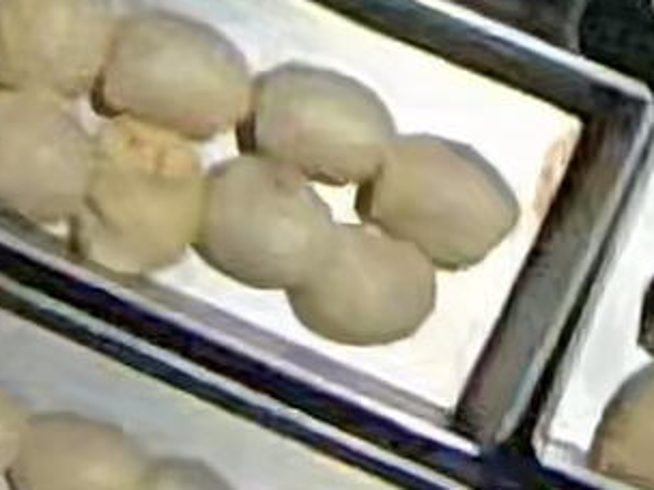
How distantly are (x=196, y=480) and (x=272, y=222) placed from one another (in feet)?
0.291

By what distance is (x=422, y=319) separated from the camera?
20.90 inches

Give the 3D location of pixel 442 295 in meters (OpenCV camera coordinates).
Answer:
(0.037, 0.017, 0.547)

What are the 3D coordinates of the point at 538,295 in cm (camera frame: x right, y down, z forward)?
(6.7, 1.6, 53.9)

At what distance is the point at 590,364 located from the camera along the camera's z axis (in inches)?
22.27

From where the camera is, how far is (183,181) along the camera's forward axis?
1.748 feet

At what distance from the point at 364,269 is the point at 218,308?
49 mm

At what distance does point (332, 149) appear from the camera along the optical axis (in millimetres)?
515

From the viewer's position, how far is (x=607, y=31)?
1.780 feet

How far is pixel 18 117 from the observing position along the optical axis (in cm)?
52.4

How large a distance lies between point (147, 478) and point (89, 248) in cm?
7.8

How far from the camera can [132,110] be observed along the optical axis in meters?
0.527

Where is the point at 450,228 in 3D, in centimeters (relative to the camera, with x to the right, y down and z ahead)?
(3.8, -0.5, 52.4)

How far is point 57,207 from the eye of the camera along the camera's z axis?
1.709 feet

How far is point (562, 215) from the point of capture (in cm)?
54.0
